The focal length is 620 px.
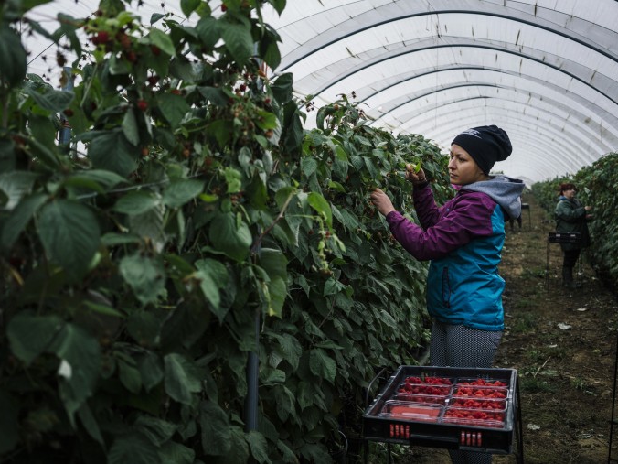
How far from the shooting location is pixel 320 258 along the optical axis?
96.4 inches

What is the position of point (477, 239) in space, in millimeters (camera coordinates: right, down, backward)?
(795, 34, -2938)

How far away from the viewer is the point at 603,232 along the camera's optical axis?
10254 mm

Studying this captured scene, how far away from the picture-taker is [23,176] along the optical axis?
115 cm

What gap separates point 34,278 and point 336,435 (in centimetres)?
238

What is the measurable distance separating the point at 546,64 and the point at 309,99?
9.71 metres

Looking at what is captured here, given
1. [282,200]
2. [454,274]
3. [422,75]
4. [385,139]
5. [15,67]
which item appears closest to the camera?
[15,67]

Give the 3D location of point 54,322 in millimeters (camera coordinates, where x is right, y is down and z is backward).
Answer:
(-440, 156, -1083)

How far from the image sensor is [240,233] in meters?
1.59

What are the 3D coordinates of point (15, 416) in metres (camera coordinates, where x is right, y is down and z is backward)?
(-0.52, 0.33, -1.10)

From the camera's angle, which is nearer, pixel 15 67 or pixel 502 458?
pixel 15 67

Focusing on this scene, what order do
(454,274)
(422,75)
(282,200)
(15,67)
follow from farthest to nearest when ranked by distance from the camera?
(422,75) → (454,274) → (282,200) → (15,67)

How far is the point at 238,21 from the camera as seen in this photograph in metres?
1.69

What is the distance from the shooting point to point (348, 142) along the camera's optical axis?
10.4ft

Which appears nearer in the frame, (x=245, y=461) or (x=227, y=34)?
(x=227, y=34)

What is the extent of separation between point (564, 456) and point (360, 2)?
6062 millimetres

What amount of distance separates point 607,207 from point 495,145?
753 centimetres

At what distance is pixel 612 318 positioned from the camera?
27.1 feet

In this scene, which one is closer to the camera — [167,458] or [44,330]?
[44,330]

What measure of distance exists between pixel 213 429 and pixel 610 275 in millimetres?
9758

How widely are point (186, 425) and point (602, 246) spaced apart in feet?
32.2

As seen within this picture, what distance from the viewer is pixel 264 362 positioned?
2286mm

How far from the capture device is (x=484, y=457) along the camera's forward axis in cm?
273
